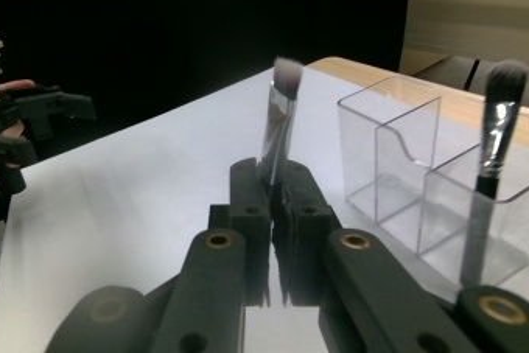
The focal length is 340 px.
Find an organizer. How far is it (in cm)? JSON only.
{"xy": [409, 126], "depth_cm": 24.1}
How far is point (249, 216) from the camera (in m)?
0.08
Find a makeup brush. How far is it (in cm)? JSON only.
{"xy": [507, 76], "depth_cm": 19.5}
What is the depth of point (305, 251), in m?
0.08
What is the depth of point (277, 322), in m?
0.23
